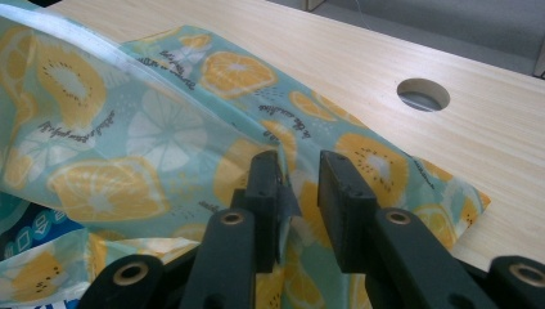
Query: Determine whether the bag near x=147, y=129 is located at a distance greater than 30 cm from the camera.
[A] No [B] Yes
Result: A
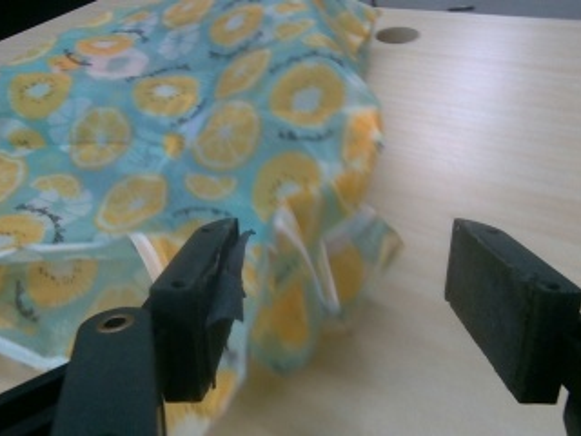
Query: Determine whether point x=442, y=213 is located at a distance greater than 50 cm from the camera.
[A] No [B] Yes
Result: A
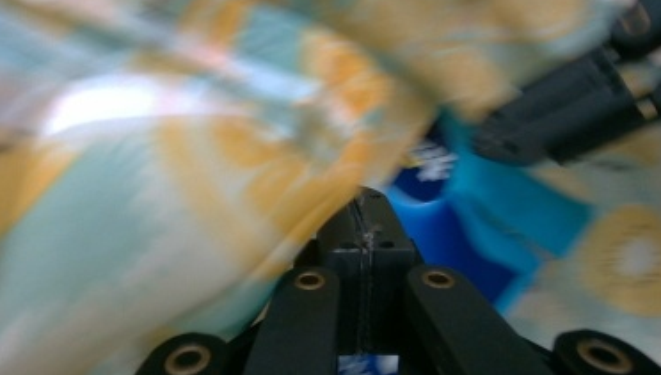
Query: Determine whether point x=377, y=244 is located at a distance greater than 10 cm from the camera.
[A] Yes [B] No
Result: B
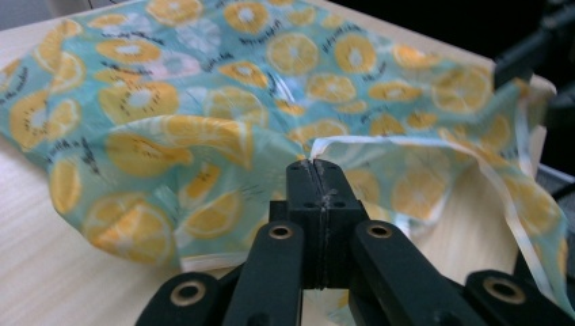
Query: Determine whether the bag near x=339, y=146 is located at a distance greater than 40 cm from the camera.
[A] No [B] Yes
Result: A
